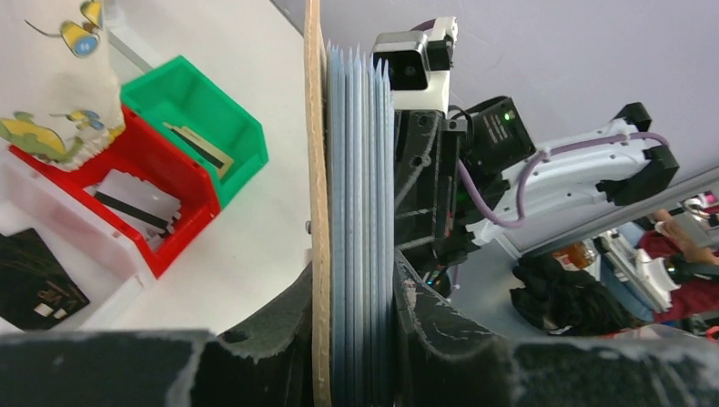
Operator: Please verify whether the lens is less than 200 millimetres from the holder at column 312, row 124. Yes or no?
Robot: Yes
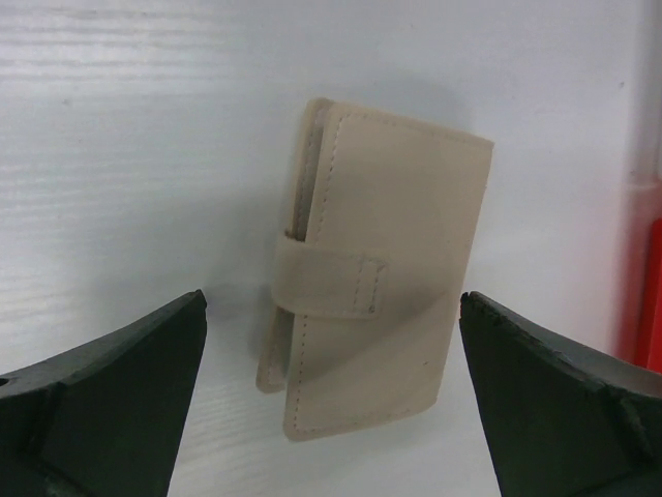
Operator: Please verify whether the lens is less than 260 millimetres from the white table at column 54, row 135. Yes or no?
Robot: Yes
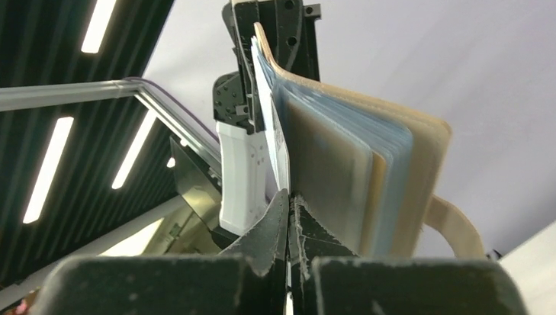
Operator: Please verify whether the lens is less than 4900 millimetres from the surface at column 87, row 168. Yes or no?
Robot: Yes
